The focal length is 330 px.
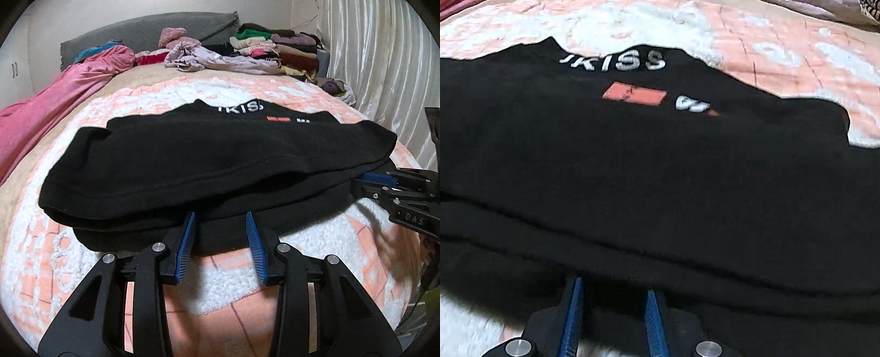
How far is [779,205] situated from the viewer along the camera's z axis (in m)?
0.123

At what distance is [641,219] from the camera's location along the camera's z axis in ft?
0.396

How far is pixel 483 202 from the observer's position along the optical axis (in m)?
0.127

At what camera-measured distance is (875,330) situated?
0.346 ft

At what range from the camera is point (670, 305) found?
0.114m

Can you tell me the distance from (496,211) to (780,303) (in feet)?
0.390

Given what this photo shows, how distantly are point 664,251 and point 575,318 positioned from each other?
0.129 feet

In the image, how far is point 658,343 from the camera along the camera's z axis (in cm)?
8.2

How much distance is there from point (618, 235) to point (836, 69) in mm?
373

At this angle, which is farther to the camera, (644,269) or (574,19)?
(574,19)

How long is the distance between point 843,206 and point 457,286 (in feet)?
0.549

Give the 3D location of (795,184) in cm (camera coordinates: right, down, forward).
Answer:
(5.5, 0.2, 12.7)

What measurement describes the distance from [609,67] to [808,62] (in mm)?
248

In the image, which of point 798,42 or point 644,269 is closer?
point 644,269

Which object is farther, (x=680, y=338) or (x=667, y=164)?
(x=667, y=164)

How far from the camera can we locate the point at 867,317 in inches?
4.26

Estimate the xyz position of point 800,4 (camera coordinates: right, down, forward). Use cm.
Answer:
(33.0, -39.6, 63.2)

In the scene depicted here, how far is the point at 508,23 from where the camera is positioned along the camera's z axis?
0.450m

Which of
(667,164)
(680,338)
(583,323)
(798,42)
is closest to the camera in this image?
(680,338)

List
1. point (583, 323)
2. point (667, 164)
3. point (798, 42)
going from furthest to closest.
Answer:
point (798, 42)
point (667, 164)
point (583, 323)

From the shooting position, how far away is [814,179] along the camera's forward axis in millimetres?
128

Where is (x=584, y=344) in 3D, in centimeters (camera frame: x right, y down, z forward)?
(-2.8, 6.3, 11.4)

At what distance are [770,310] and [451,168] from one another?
0.150 meters
